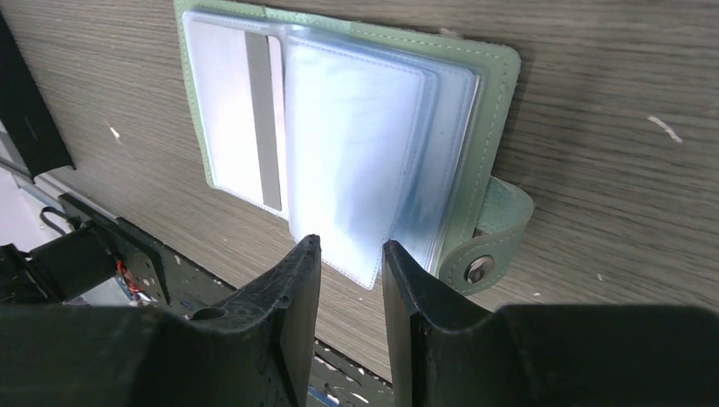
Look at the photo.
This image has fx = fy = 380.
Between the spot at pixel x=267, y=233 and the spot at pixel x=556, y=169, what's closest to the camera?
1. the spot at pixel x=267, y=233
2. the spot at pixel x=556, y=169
2
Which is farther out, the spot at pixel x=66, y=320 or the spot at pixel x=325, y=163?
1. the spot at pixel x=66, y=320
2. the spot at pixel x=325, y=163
2
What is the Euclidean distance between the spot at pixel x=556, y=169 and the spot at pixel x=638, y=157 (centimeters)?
2.1 cm
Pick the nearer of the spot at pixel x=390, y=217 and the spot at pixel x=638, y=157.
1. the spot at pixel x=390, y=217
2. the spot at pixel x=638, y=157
2
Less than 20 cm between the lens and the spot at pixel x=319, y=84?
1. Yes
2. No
1
